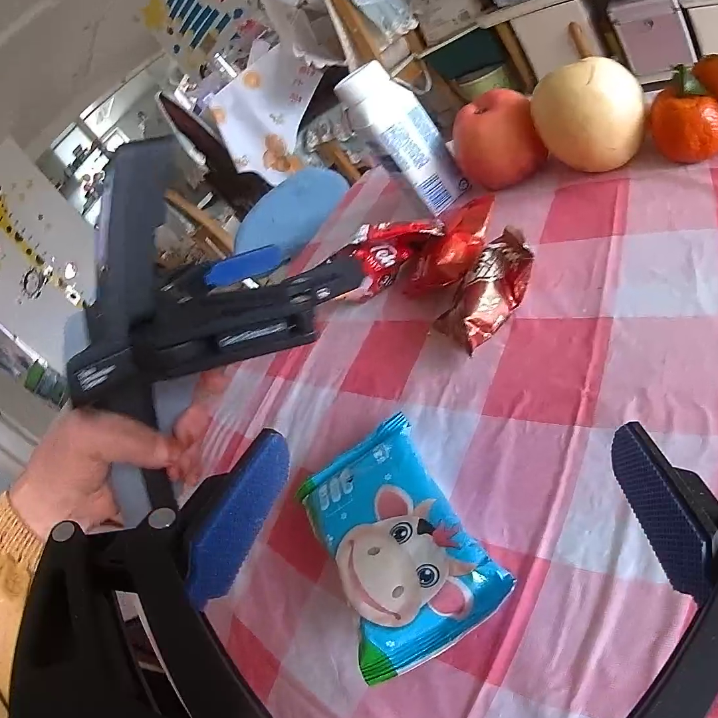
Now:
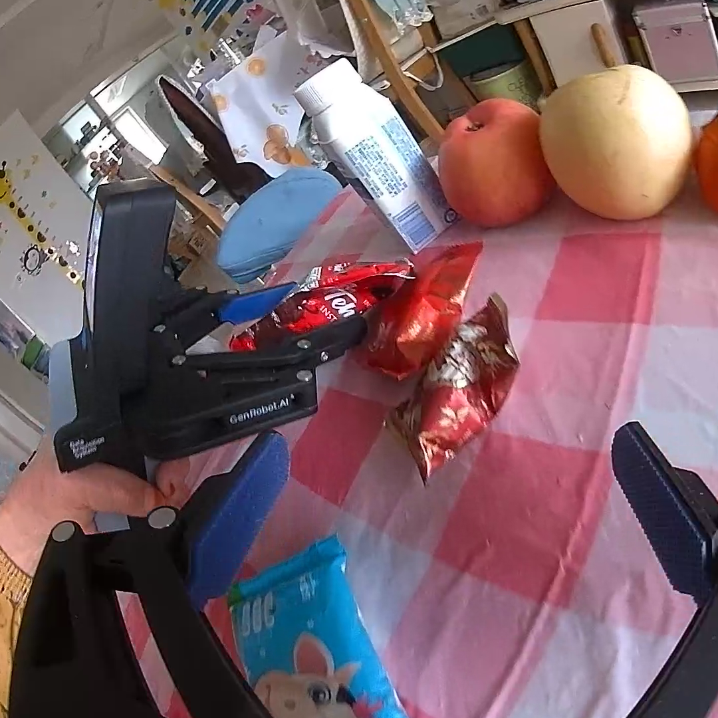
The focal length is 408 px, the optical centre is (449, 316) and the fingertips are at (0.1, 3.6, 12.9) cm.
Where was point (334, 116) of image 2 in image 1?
[369, 105]
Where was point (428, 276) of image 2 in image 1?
[454, 222]
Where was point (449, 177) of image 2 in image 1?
[463, 150]
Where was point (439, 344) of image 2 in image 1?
[470, 264]
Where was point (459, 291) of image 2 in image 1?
[480, 228]
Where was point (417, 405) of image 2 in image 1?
[458, 303]
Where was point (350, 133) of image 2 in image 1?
[383, 119]
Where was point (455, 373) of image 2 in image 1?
[487, 272]
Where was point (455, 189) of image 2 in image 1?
[468, 159]
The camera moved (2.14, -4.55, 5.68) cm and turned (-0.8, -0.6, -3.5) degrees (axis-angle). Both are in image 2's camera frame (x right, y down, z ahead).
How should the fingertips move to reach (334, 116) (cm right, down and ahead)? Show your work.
Same point in image 1: (369, 105)
Lens distortion: too large to triangulate
Estimated depth ≈ 20.9 cm
Right of the camera ≈ -6.7 cm
Down from the camera ≈ -11.6 cm
From the fingertips = (right, down, depth) − fingertips = (-6.7, -11.6, 20.9) − (0.1, 3.6, 12.9) = (-6.8, -15.2, 8.0) cm
Between the fingers? no
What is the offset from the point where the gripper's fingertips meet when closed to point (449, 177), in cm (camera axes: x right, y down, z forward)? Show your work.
Same point in image 1: (463, 150)
Lens distortion: too large to triangulate
Estimated depth ≈ 22.7 cm
Right of the camera ≈ 0.0 cm
Down from the camera ≈ -8.1 cm
From the fingertips = (right, down, depth) − fingertips = (0.0, -8.1, 22.7) − (0.1, 3.6, 12.9) = (-0.1, -11.7, 9.8) cm
Between the fingers? no
